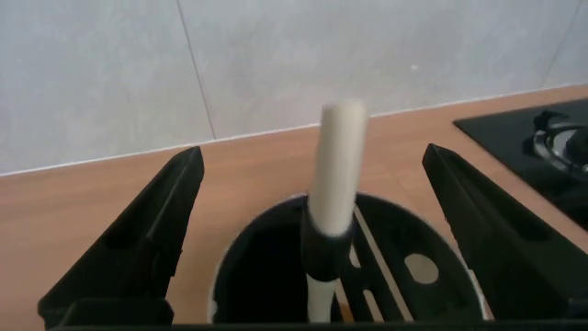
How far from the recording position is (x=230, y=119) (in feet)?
1.974

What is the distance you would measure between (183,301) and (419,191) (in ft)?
1.208

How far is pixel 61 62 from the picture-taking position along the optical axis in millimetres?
478

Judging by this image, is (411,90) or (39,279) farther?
(411,90)

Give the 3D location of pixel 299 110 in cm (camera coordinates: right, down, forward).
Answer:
(0.9, -11.8, 61.8)

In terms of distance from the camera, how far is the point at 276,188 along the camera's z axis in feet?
1.575

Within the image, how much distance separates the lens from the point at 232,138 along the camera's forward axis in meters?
0.599

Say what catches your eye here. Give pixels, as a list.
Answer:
- black band (327, 254)

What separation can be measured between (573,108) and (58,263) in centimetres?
97.7

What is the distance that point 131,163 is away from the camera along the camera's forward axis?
1.775 feet

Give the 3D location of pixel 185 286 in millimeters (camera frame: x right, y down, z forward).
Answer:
(-129, 140, 347)

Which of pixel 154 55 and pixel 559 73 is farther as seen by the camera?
pixel 559 73

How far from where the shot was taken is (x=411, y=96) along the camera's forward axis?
0.646 m

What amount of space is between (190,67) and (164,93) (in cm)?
7.1

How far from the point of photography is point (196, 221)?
427 millimetres

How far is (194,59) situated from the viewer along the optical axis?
0.515 m

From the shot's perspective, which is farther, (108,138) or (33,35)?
(108,138)

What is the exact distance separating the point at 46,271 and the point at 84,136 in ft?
0.957
